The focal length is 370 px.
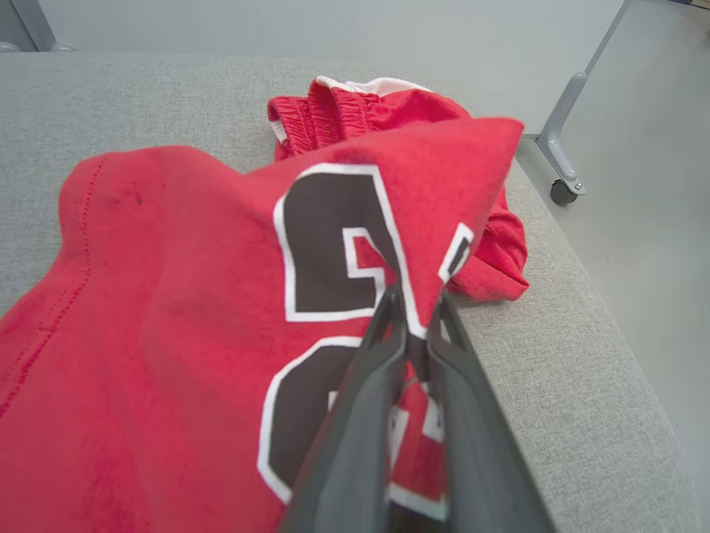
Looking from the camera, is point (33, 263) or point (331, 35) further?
point (331, 35)

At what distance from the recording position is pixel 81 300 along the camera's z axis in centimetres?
17.1

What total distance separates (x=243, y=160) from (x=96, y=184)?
0.096 metres

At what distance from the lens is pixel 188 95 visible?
0.297m

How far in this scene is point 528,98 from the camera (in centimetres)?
77.3

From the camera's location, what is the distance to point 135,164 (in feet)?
0.589

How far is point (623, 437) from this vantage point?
0.177 metres

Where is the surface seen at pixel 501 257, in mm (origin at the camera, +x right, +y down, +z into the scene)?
(89, -5, 214)

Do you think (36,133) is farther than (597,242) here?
No

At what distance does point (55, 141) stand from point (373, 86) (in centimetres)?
20.5

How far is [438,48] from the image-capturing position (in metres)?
0.659

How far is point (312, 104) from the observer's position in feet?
0.828

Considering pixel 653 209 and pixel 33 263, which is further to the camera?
pixel 653 209

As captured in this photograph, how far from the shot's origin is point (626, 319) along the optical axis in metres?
0.697

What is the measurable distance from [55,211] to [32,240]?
0.067 ft

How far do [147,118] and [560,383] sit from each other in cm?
32.0

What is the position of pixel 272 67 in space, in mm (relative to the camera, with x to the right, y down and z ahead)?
(-76, -184, 349)
